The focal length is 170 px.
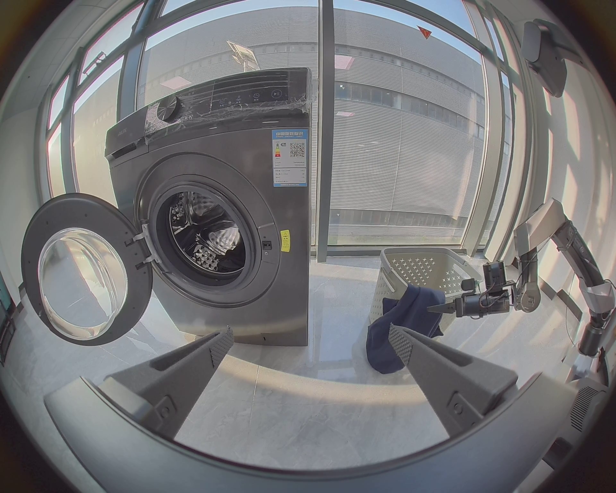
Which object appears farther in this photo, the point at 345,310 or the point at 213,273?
the point at 345,310

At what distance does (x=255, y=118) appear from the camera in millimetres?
252

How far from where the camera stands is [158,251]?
401 millimetres

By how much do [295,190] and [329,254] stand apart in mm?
936

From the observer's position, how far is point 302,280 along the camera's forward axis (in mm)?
431

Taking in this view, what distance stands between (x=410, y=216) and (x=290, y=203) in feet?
4.056

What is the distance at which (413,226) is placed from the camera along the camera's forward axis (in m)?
1.254

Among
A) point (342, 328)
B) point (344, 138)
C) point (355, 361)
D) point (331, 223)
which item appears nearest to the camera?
point (355, 361)

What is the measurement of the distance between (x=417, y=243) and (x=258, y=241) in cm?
144.5

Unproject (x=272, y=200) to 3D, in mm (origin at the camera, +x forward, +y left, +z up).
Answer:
(333, 74, 94)

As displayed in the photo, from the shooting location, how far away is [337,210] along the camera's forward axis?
3.826 feet

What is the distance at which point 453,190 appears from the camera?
1.104m

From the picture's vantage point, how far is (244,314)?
0.503 meters

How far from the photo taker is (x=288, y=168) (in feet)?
0.993

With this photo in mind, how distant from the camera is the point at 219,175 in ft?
1.022

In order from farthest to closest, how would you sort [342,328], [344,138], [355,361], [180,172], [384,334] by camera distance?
[344,138], [342,328], [355,361], [384,334], [180,172]

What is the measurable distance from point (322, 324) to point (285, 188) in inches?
24.63

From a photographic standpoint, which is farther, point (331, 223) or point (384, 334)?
point (331, 223)

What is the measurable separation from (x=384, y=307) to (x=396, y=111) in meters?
1.192

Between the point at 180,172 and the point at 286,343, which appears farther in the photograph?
the point at 286,343

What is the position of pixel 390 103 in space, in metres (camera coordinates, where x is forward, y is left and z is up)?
(0.811, -0.543, 0.937)

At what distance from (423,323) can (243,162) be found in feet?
2.019

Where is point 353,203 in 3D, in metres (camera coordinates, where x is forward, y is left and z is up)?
(1.143, -0.321, 0.307)
